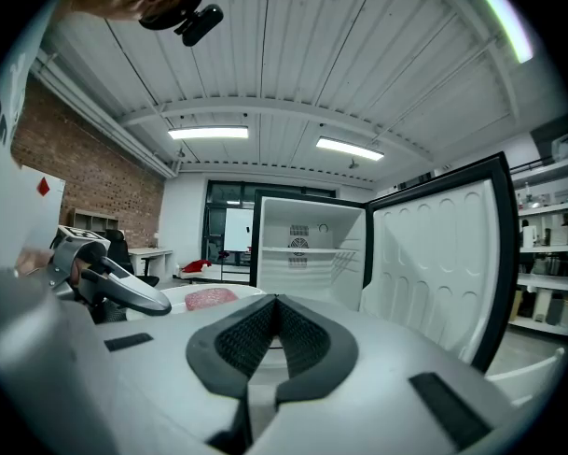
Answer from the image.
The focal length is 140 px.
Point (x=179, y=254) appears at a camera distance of 9.6 ft.
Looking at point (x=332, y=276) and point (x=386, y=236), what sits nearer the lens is point (x=386, y=236).
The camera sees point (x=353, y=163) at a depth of 8.2 ft.
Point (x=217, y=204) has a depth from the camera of 11.0 ft.
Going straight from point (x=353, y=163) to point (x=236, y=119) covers 7.4 ft.
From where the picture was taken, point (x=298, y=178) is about 11.8 ft away.
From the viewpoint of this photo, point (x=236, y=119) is 6.0 ft away.
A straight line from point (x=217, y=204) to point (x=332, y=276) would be 11.2 ft long.
